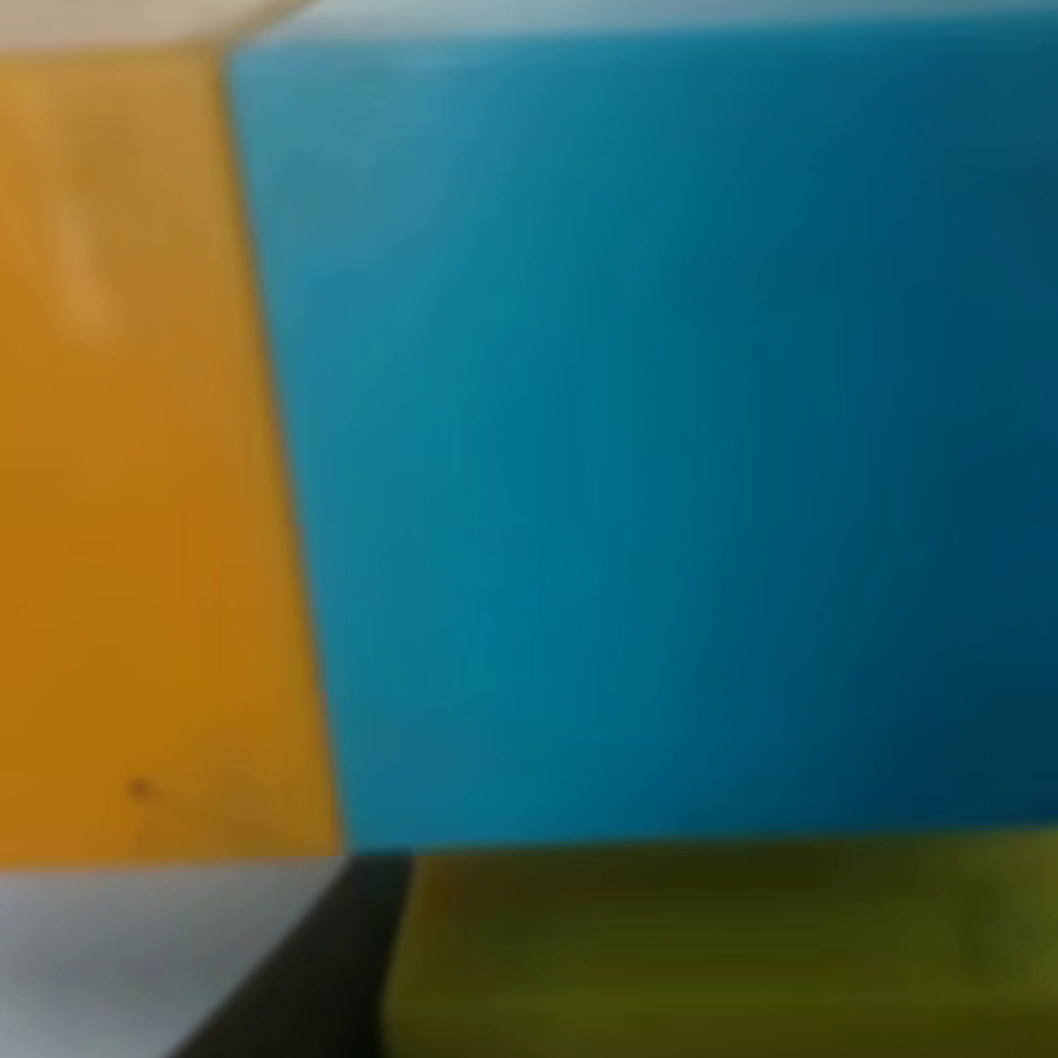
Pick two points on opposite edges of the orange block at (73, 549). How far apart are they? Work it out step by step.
Physical size ≈ 4.0 cm
Opposite edges: (58, 56), (84, 865)
Size in pixels = √((84 - 58)² + (865 - 56)²) = 809 px
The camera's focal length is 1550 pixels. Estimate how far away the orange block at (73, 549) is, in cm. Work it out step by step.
Depth = focal length · physical size / size in pixels = 1550 · 4.0 / 809 = 7.7 cm
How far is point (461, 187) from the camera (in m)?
0.067
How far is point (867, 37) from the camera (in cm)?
6.4
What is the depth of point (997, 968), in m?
0.093
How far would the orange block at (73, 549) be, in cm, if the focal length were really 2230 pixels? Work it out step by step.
Depth = focal length · physical size / size in pixels = 2230 · 4.0 / 809 = 11.0 cm
